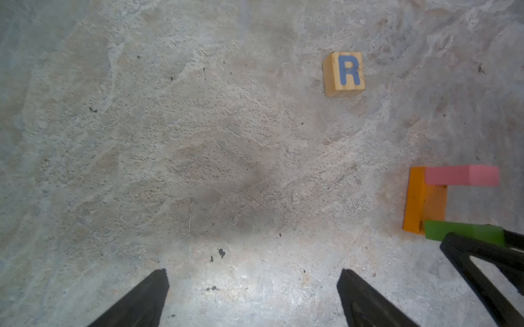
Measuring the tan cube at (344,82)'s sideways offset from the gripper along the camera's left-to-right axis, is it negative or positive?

positive

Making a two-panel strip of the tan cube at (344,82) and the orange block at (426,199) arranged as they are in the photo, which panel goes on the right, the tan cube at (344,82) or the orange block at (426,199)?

the orange block

